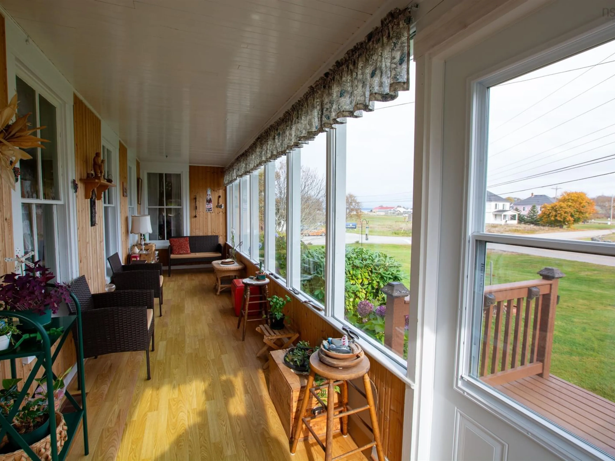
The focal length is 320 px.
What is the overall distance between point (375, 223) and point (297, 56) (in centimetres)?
131

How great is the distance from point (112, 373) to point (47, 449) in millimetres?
1422

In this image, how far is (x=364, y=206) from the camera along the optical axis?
84.8 inches

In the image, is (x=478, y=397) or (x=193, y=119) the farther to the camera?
(x=193, y=119)

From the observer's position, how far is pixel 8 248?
1715 mm

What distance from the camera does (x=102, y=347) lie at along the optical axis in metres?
2.44

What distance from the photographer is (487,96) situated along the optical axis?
1.31m

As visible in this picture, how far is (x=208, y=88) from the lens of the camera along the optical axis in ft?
9.39

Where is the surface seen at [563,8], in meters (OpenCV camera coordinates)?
(0.81, -0.71, 1.04)

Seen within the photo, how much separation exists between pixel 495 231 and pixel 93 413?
2757 millimetres

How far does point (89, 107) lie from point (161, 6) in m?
2.24

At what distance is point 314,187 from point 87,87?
88.5 inches

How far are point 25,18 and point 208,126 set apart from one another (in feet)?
7.97

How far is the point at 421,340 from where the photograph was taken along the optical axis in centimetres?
152

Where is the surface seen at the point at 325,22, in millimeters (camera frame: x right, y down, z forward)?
(99, -1207, 1848)

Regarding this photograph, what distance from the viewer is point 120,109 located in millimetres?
3452

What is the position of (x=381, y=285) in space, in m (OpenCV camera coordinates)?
(0.46, 0.35, 2.04)

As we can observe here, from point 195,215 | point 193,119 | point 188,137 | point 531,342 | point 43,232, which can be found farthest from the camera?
point 195,215

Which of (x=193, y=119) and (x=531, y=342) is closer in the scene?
(x=531, y=342)

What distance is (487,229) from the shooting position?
131 centimetres

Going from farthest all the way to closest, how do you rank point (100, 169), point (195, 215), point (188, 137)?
point (195, 215) > point (188, 137) > point (100, 169)

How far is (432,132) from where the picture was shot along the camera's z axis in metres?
1.47

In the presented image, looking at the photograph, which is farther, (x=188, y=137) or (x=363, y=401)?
(x=188, y=137)
